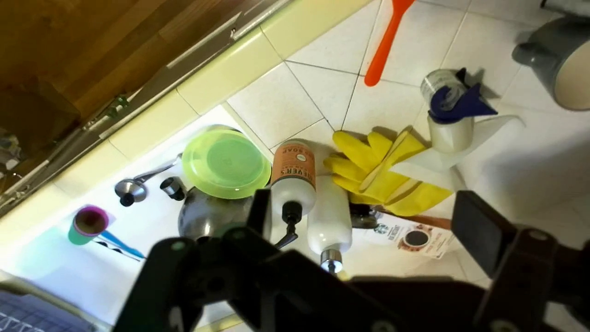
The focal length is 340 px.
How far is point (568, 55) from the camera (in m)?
0.364
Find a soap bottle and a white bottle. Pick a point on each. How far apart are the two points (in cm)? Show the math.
Soap bottle: pixel (293, 163), depth ≈ 48.7 cm
White bottle: pixel (328, 218), depth ≈ 50.5 cm
Offset in the image plane ≈ 9.7 cm
Depth offset = 50.5 - 48.7 = 1.8 cm
Straight-line distance = √(offset in the image plane² + depth offset²) = √(9.7² + 1.8²) = 9.9 cm
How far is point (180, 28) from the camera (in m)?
1.312
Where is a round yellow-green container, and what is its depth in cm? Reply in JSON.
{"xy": [226, 166], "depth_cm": 73.0}
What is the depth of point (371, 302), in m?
0.076
